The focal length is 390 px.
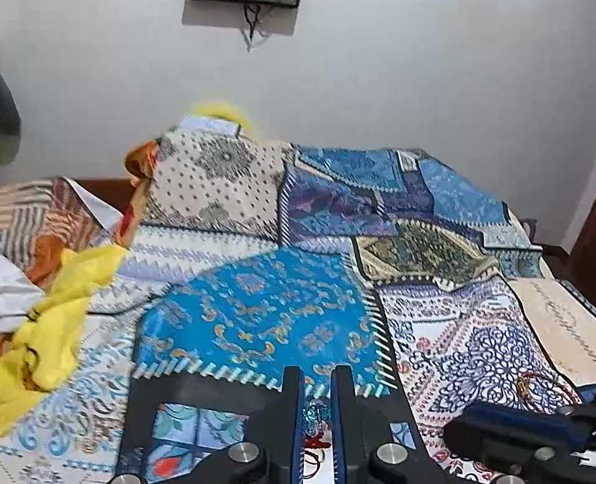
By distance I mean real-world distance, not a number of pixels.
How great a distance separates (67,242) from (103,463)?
0.709 metres

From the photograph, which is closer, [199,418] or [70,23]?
[199,418]

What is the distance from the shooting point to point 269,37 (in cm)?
129.9

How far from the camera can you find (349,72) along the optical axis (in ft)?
4.621

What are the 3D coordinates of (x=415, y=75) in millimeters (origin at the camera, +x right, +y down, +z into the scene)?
(472, -704, 1438)

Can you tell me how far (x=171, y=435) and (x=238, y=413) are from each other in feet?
0.170

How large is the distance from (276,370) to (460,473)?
165 millimetres

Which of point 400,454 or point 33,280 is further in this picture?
point 33,280

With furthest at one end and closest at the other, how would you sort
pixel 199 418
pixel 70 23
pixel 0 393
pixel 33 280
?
pixel 70 23, pixel 33 280, pixel 0 393, pixel 199 418

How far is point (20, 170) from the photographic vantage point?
1353 millimetres

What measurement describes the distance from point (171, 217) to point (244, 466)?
0.553 meters

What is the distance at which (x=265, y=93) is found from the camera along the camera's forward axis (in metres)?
1.415

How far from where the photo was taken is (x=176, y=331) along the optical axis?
295mm

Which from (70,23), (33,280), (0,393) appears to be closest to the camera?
(0,393)

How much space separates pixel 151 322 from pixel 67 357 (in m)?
0.137

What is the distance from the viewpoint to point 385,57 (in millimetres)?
1391

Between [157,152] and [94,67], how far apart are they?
964mm

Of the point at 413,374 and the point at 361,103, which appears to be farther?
the point at 361,103

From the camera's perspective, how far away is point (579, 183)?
5.972 ft

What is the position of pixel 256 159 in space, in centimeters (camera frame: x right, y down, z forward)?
(-7.3, -14.6, 66.7)

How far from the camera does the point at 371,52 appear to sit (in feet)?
4.509

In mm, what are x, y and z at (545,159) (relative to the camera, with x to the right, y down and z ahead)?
(1303, -475, 1713)

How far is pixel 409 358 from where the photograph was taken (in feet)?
1.096
